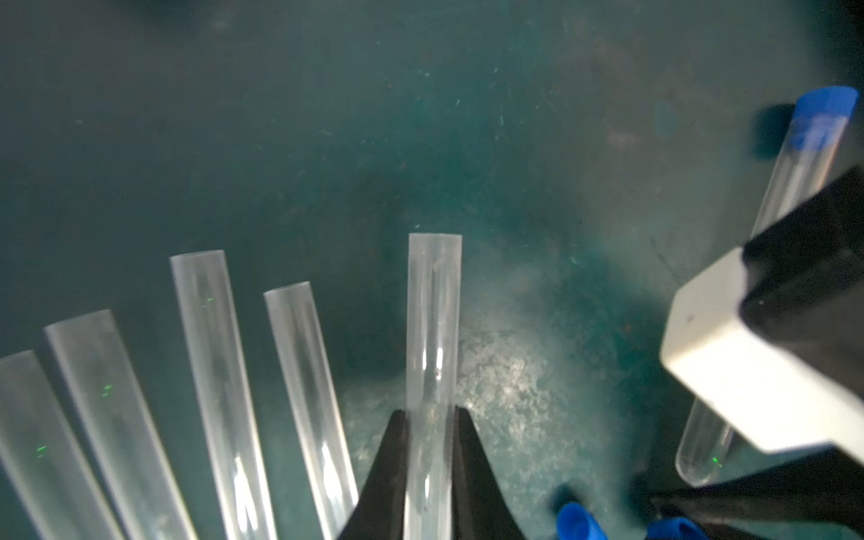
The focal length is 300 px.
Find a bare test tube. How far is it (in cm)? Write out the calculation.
Pixel: (292, 312)
Endpoints: (293, 416), (338, 406)
Apparent size = sqrt((338 - 293)^2 + (416 - 406)^2) = 46 px
Physical size: about 1.7 cm
Distance from the camera = focal length * physical size / apparent size = 300 * 1.7 / 46 = 11.1 cm
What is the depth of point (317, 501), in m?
0.119
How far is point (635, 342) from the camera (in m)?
0.127
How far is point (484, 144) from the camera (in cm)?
11.7
